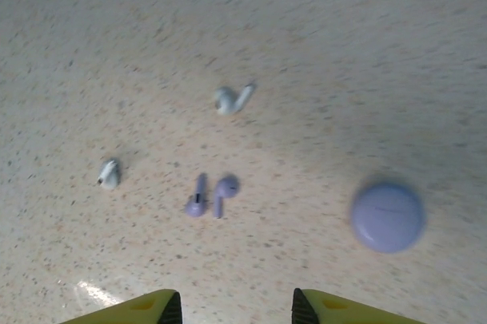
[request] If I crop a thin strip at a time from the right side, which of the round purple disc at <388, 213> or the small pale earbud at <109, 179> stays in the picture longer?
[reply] the small pale earbud
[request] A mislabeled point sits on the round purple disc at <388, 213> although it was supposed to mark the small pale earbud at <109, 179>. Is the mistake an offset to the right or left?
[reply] right
